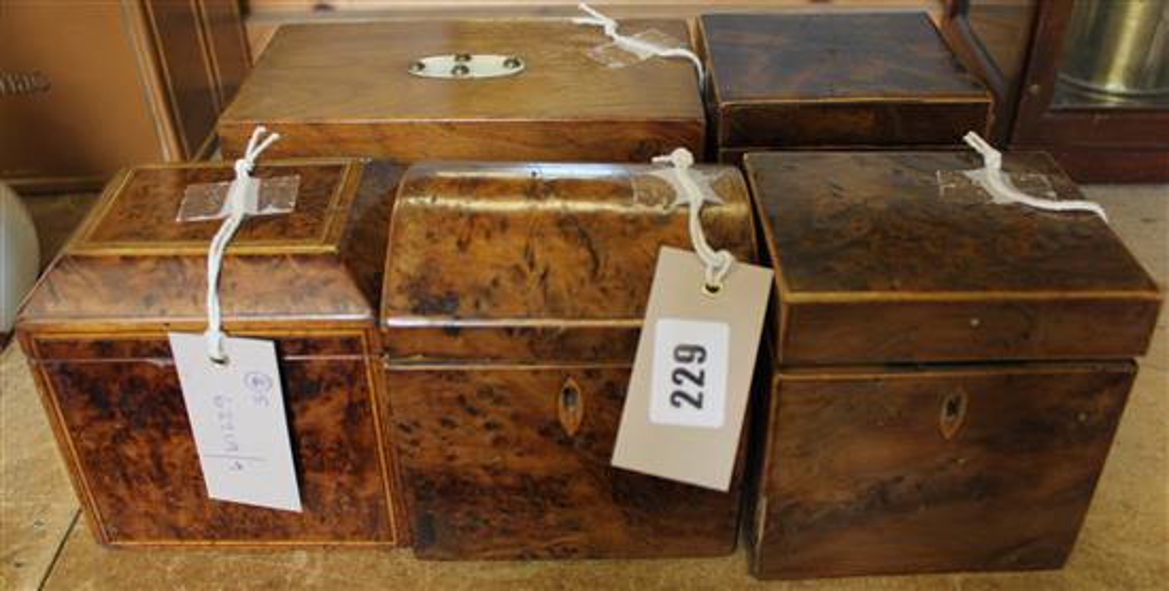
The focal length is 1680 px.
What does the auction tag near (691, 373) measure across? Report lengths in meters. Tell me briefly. About 0.041m.
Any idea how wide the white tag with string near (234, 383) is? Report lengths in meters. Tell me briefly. Around 0.035m, I'd say.
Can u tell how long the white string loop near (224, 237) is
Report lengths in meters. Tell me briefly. 0.084m.
